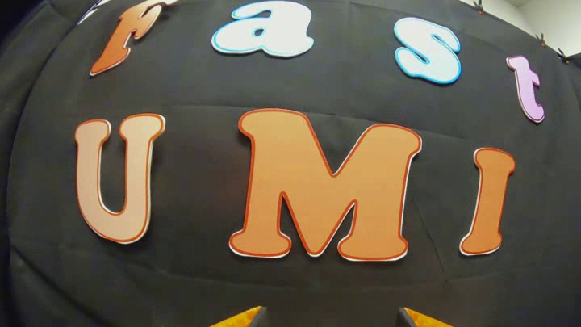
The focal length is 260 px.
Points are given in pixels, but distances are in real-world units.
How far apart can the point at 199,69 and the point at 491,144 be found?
73.8cm

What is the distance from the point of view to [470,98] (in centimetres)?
52.4

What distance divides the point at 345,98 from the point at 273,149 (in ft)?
0.62

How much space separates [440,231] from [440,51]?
519 millimetres

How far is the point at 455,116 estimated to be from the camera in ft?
1.70

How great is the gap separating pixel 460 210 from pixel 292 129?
17.28 inches

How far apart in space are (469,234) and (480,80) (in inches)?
18.70

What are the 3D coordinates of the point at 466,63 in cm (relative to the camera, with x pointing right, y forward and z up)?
(44.8, 53.0, 33.2)

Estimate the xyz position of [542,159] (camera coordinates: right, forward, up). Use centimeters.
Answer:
(77.5, 52.2, 5.8)

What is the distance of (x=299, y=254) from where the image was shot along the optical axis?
0.49m

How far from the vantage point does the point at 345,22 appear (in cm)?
52.9

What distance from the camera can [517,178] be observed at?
516mm

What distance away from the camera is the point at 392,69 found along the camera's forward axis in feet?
1.73

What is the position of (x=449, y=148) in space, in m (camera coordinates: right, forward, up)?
(0.359, 0.513, 0.052)

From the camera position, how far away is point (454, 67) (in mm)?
525

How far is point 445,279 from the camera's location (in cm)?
49.4

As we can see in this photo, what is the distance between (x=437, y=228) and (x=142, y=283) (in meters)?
0.73

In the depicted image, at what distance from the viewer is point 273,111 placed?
1.663ft
